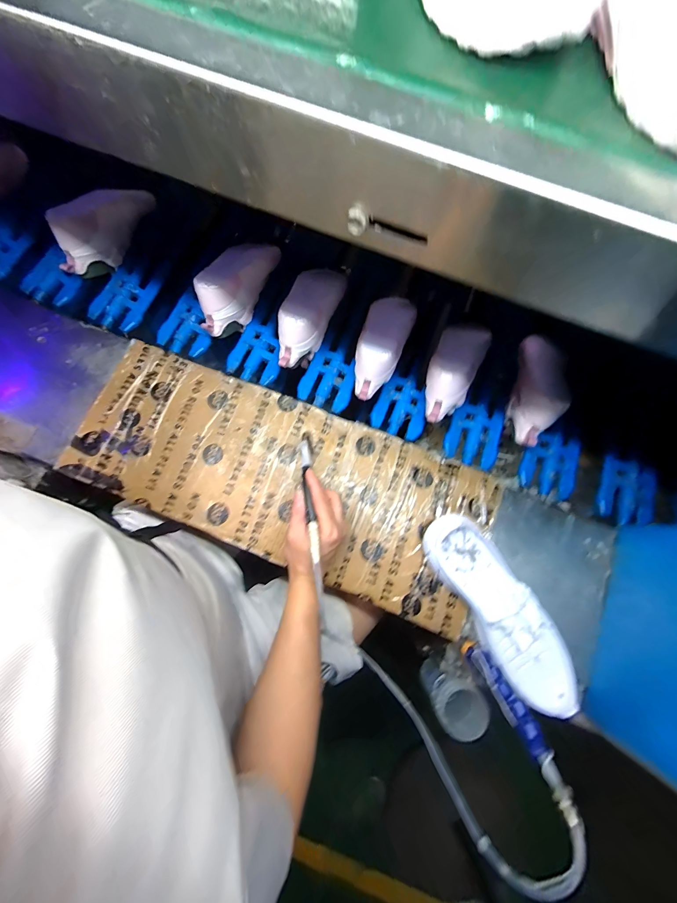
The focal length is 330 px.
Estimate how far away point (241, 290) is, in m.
0.549
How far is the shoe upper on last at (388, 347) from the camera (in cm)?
55.9
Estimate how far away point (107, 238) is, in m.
0.545
